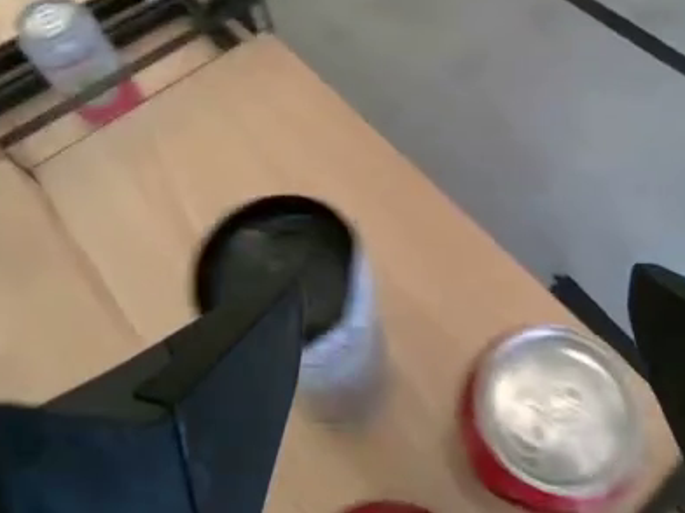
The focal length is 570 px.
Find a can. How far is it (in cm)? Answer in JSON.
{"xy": [553, 438], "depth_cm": 18.0}
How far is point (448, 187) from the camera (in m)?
1.415
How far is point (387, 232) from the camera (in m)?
0.356
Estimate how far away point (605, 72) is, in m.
1.579
